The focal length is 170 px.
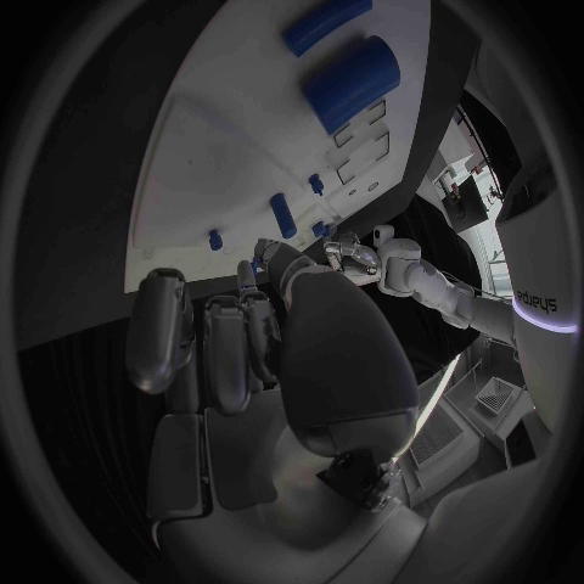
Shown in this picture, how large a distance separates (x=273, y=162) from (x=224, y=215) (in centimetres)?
6.0

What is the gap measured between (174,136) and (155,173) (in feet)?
0.077

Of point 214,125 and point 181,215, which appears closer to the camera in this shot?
point 214,125

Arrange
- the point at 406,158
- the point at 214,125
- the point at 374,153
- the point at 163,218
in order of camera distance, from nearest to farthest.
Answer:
the point at 214,125 < the point at 163,218 < the point at 374,153 < the point at 406,158

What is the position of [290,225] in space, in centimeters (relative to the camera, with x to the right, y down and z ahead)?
(0.3, -5.1, 15.5)

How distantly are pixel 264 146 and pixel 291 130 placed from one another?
24 mm

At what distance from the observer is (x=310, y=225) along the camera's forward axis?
11.45 inches

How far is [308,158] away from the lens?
14.7 cm

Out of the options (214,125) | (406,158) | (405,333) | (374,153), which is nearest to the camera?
(214,125)

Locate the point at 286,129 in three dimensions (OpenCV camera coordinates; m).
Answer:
(0.000, -0.102, 0.106)

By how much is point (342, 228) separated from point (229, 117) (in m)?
0.411

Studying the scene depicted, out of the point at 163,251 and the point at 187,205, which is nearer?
the point at 187,205

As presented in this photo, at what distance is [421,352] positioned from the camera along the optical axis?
3.716 ft

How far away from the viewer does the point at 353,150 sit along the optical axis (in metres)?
0.134

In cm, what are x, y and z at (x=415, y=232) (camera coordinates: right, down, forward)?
(119.2, -43.2, 120.4)

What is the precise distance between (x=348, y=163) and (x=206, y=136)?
139mm

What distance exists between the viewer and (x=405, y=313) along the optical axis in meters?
1.178

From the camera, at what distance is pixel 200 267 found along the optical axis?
23.0 centimetres

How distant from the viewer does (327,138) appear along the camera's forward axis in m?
0.130

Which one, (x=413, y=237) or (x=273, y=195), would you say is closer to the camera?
(x=273, y=195)

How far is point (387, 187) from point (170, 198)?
388mm

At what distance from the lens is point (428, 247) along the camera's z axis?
45.33 inches

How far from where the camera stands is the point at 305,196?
209mm
